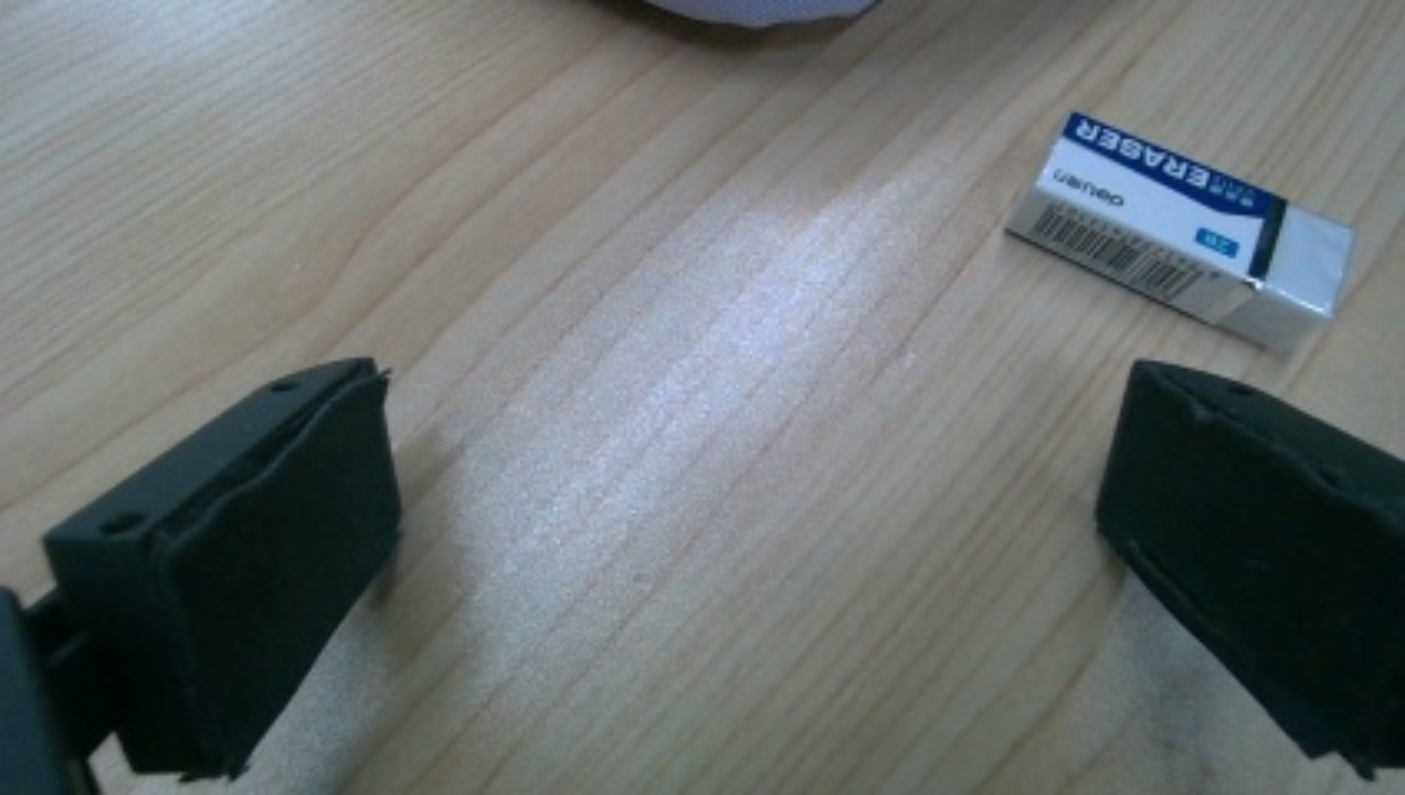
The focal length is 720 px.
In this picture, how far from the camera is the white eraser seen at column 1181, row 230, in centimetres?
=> About 10.1 cm.
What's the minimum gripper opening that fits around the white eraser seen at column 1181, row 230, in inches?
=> Probably around 0.8 in.
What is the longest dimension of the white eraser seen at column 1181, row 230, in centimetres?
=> Somewhere around 4.3 cm.
